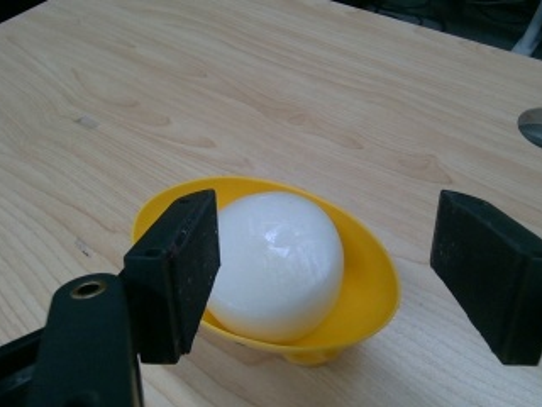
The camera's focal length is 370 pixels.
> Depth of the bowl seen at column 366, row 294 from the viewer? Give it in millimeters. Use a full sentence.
The bowl seen at column 366, row 294 has a depth from the camera of 159 millimeters.
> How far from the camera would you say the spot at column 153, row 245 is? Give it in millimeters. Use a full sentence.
From the viewpoint of this photo, the spot at column 153, row 245 is 74 millimeters away.
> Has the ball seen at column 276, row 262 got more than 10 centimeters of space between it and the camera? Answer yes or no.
Yes.
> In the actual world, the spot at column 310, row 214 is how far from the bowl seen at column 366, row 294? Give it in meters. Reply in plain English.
Straight-line distance, the spot at column 310, row 214 to the bowl seen at column 366, row 294: 0.043 meters.
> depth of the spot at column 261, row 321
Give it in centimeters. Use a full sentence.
Seen from the camera, the spot at column 261, row 321 lies at a depth of 14.4 centimeters.
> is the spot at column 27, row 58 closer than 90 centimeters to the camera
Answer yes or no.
Yes.
